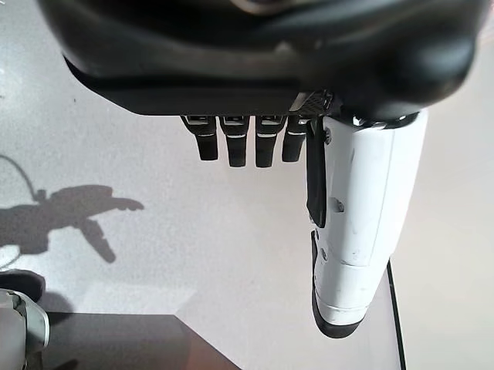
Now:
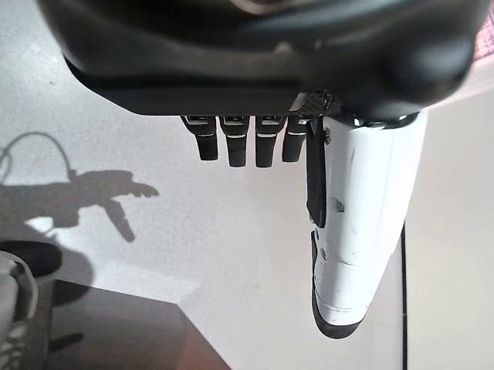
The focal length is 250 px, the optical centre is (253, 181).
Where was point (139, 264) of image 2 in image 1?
[128, 281]
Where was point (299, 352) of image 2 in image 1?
[303, 340]
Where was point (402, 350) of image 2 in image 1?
[396, 320]
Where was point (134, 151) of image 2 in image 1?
[105, 161]
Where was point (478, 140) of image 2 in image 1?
[439, 113]
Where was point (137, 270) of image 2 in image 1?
[126, 287]
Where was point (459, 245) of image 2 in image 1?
[434, 213]
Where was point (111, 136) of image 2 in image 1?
[77, 149]
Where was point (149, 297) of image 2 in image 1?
[143, 313]
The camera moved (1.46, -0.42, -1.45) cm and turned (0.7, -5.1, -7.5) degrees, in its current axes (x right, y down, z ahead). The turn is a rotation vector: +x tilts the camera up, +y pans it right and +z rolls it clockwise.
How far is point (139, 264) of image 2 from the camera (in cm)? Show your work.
Match in image 1: (128, 281)
Lens distortion: small
Corrected for the turn = (128, 281) rotated by (-0.7, 5.1, 7.5) degrees = (143, 265)
Disparity in x = 143 − 139 = 4 px, too small to triangulate
Depth by eye ≈ 55.0 cm
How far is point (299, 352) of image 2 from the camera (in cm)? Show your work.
Match in image 1: (303, 340)
Lens distortion: small
Corrected for the turn = (303, 340) rotated by (-0.7, 5.1, 7.5) degrees = (305, 354)
Disparity in x = 305 − 299 = 6 px, too small to triangulate
Depth by eye ≈ 83.1 cm
